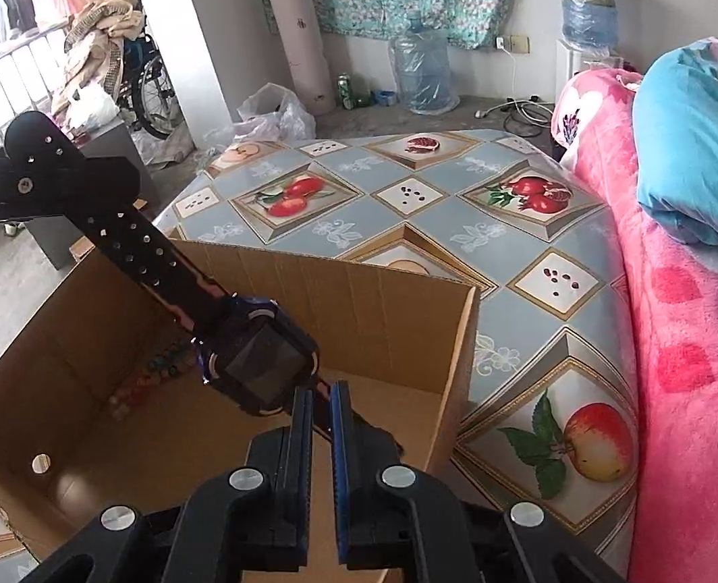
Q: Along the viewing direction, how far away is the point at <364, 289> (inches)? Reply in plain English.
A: The z-distance from the camera to the point at <364, 289> is 9.4 in.
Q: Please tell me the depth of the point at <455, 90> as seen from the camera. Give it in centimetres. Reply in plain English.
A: The point at <455, 90> is at a depth of 187.8 cm.
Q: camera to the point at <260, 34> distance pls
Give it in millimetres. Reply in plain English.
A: The range from the camera to the point at <260, 34> is 1763 mm.
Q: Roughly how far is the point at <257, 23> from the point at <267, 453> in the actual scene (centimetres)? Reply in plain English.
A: The straight-line distance between the point at <257, 23> and the point at <267, 453> is 218.8 cm.
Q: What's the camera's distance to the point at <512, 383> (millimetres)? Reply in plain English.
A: The point at <512, 383> sits 279 mm from the camera.
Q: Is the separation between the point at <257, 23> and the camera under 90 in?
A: Yes.
